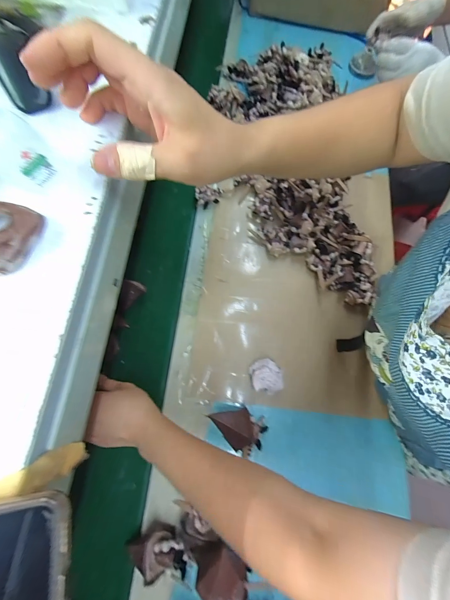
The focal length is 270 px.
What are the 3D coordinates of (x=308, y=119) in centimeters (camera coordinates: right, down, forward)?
(7.5, -16.2, 23.4)

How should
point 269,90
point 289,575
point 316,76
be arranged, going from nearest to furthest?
point 289,575, point 316,76, point 269,90

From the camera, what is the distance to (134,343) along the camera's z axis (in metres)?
0.546

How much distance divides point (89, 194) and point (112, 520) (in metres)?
0.497

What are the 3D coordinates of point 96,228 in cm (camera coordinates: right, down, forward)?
(-8.9, -5.0, 19.4)

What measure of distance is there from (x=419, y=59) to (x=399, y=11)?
16.0 cm

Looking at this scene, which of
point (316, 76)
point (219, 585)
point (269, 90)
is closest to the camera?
point (219, 585)

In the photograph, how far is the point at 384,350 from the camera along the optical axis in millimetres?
355

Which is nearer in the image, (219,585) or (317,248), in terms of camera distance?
(219,585)

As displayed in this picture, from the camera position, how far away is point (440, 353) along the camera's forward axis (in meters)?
0.176

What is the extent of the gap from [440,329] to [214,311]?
0.377 metres

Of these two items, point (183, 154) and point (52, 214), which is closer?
point (183, 154)

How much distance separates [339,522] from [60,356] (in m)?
0.267

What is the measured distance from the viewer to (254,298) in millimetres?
554

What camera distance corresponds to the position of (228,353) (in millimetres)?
529

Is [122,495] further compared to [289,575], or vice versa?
[122,495]

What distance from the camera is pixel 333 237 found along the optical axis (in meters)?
0.570

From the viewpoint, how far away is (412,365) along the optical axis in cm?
20.8

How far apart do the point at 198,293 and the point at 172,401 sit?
0.663 ft

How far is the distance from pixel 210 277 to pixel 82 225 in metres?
0.372

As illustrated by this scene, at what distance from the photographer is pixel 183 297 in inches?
21.82

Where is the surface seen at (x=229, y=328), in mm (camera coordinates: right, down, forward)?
(11, 54, 538)

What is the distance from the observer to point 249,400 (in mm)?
499
